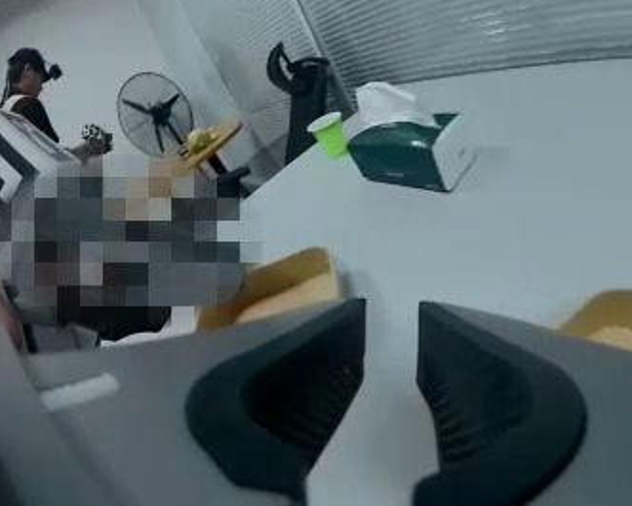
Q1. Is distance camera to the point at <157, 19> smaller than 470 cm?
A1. yes

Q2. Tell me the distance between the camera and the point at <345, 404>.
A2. 11.4 cm

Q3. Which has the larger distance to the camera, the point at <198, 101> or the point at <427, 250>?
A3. the point at <198, 101>

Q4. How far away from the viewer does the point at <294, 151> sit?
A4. 107.8 cm

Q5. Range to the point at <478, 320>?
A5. 8.8 cm

